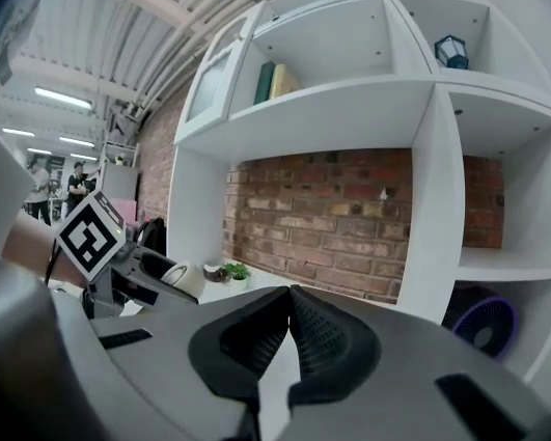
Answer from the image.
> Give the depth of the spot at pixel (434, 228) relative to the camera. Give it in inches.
About 7.1 inches from the camera.
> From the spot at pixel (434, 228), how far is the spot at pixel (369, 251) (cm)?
My estimate is 28.3 centimeters.
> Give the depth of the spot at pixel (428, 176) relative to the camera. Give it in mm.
I'd say 205 millimeters.
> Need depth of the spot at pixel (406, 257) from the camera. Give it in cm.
38.5 centimeters from the camera.
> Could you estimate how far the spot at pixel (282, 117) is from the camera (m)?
Approximately 0.299 meters.
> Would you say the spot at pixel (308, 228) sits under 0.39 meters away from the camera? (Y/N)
N.
